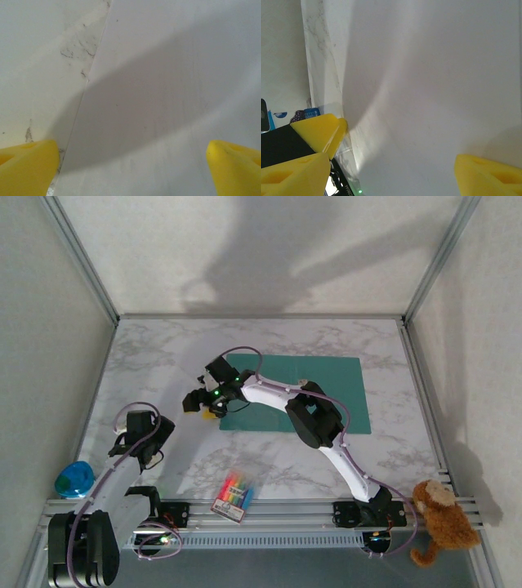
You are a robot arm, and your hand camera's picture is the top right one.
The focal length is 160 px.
Operator: gripper to the white sheet @ (432, 81) move?? left right up down fwd back
Reply in plain English.
Robot: 24 mm right, 40 mm up and 25 mm forward to reach the white sheet @ (432, 81).
